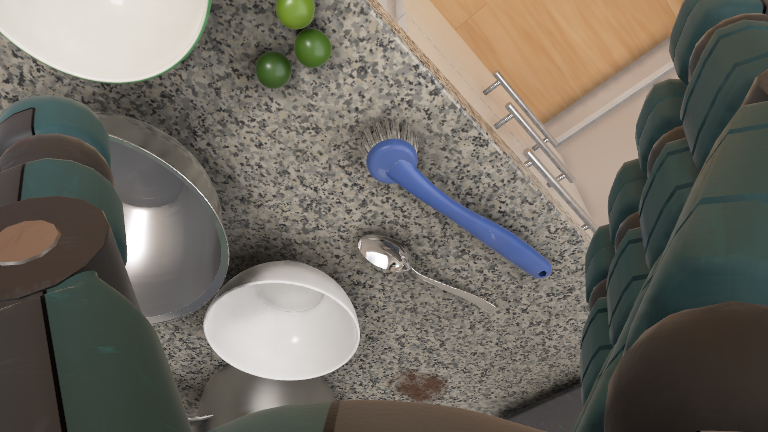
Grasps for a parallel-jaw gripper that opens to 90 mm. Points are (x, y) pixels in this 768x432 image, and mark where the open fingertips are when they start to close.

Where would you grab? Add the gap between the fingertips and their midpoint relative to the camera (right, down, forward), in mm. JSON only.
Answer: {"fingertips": [[433, 214], [479, 183]], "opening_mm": 53, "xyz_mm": [66, -15, 496]}

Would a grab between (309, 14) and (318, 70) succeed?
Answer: Yes

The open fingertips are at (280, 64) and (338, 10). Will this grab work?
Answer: No

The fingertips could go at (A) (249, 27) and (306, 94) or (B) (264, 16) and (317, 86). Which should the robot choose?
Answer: A

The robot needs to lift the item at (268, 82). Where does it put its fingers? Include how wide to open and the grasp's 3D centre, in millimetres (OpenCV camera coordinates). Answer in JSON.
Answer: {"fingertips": [[244, 51], [305, 76]], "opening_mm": 48, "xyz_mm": [-83, -116, 416]}

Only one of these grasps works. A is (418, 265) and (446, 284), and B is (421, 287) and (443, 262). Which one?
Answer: B

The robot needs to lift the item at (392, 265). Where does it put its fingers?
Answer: [[404, 279], [429, 251]]

